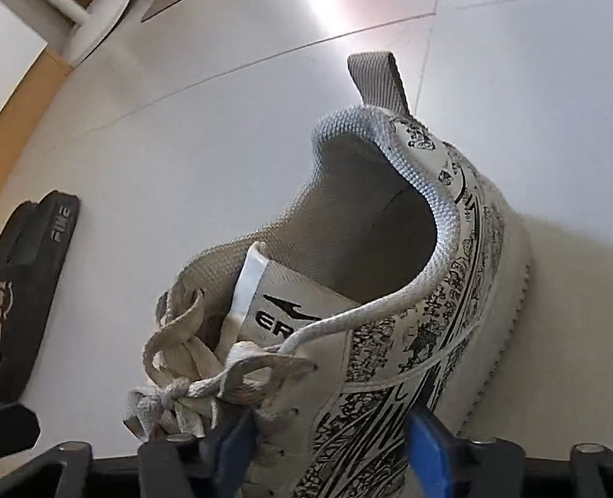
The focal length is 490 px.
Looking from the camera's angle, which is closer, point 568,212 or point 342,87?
point 568,212

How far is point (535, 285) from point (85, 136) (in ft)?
2.178

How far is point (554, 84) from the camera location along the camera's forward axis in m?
0.273

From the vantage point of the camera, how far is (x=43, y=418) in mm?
392

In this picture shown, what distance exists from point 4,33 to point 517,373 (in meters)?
1.112

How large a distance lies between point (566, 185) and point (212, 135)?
31.9 centimetres

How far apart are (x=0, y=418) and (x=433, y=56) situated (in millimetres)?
351

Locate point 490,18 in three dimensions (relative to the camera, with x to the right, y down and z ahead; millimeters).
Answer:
(139, -184, 336)

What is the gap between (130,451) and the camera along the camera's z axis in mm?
310

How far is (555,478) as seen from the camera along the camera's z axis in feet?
0.251

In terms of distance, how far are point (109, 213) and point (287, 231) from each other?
0.385 meters

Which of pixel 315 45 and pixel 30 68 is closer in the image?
pixel 315 45

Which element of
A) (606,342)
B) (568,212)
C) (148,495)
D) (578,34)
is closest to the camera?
(148,495)

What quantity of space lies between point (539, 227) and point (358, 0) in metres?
0.329

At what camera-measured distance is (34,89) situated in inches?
36.34

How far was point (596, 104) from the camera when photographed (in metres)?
0.249

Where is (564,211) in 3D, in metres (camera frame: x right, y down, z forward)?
(0.132, -0.022, 0.230)

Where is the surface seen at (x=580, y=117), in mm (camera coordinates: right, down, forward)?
(159, -81, 251)

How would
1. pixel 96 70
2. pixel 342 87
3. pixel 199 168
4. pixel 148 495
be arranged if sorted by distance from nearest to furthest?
pixel 148 495 < pixel 342 87 < pixel 199 168 < pixel 96 70

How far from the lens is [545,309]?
212 mm

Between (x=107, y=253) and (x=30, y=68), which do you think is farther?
(x=30, y=68)

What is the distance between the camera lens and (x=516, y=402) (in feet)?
0.648

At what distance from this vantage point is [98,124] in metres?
0.666
